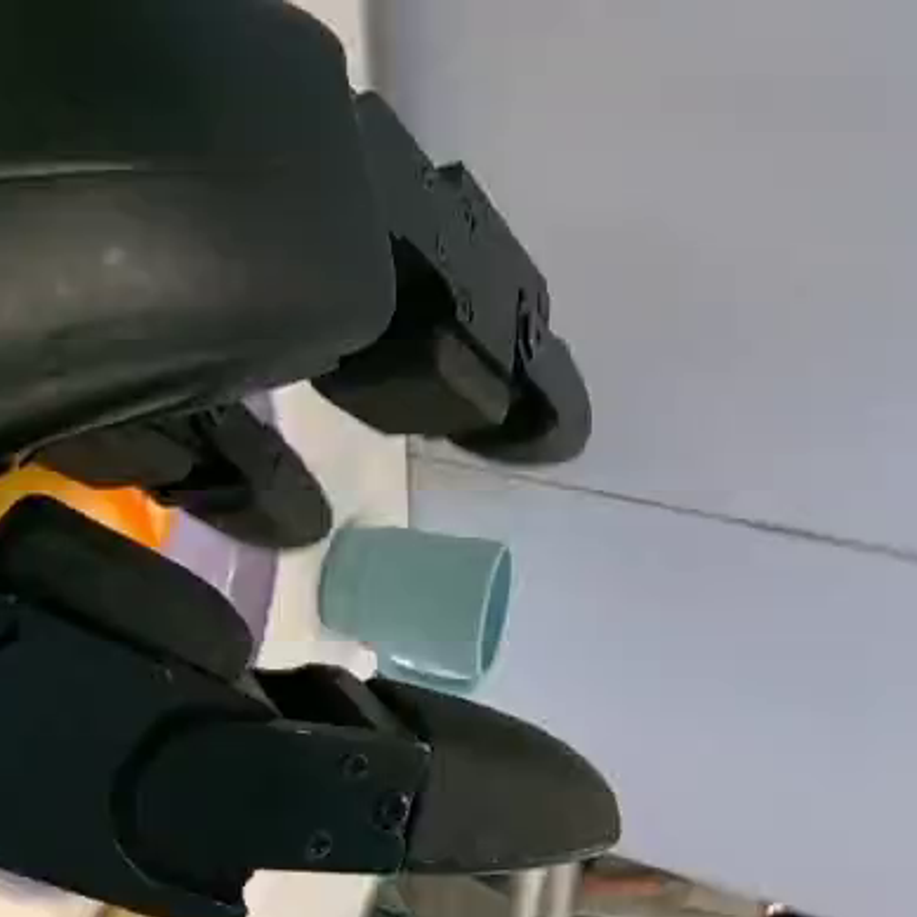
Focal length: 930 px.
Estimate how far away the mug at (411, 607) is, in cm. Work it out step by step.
Real size ≈ 10.2 cm
Endpoints: (319, 595), (506, 620)
Size in pixels = √((506 - 319)² + (620 - 595)²) = 189 px
Distance = focal length × real size / size in pixels = 930 × 10.2 / 189 = 50.2 cm
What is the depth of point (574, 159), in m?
0.447
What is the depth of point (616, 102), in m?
0.424
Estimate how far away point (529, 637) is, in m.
0.640
